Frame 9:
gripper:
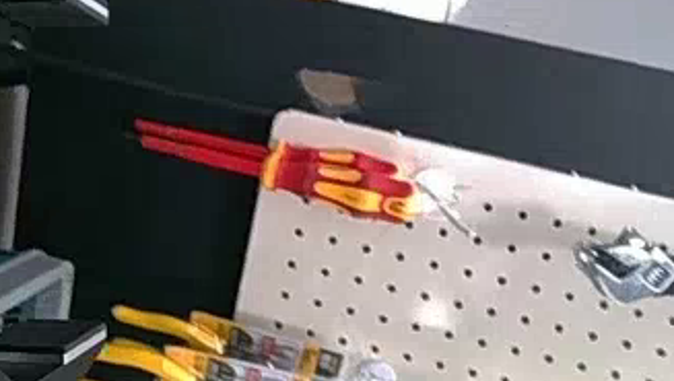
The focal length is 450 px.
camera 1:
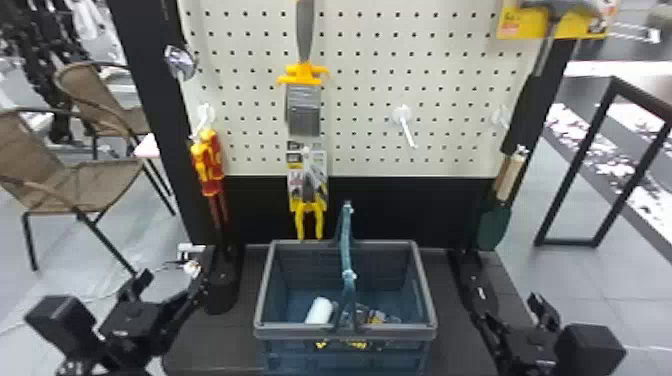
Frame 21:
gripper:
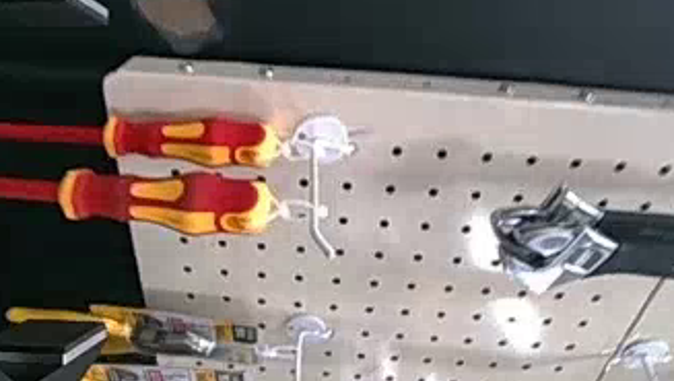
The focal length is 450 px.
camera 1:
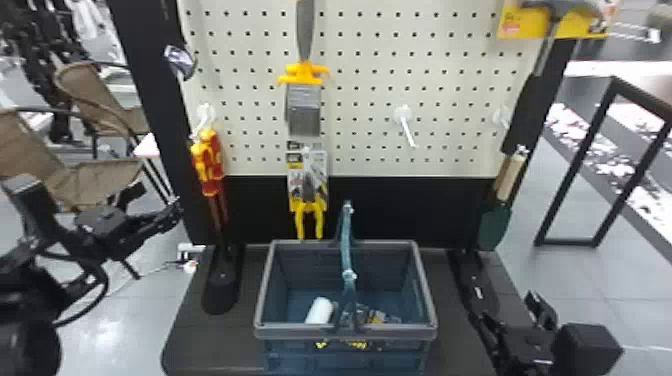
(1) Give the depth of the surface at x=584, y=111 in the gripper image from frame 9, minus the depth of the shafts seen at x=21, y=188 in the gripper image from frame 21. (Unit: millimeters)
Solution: 186 mm.
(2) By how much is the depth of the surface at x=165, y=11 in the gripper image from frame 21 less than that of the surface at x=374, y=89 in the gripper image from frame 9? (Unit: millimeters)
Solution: 116 mm.
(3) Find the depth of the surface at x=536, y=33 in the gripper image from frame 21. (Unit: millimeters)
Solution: About 292 mm.
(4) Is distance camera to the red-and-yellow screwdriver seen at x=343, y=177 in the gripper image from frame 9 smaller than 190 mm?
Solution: No.
